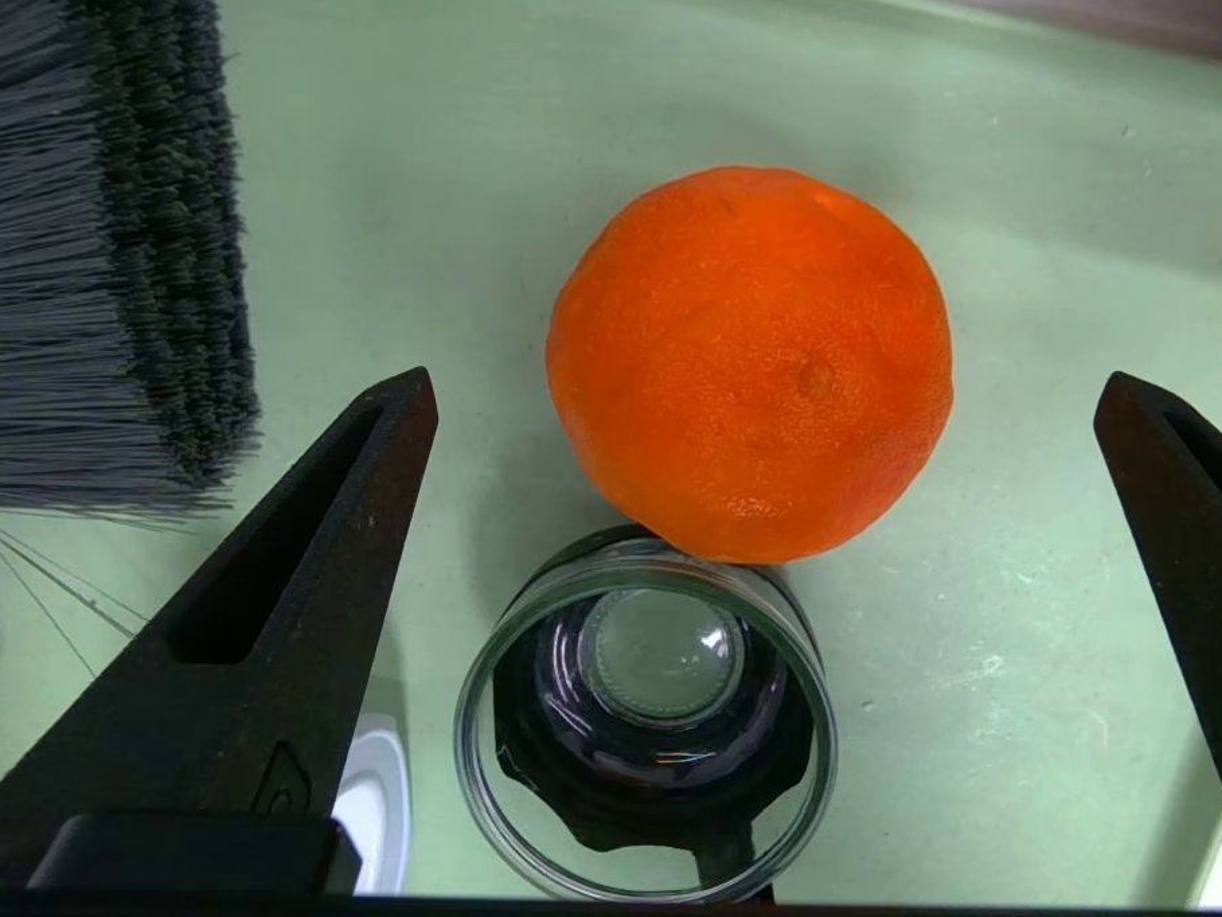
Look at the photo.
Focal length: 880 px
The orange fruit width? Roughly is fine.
approximately 67 mm
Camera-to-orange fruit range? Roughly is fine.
approximately 133 mm
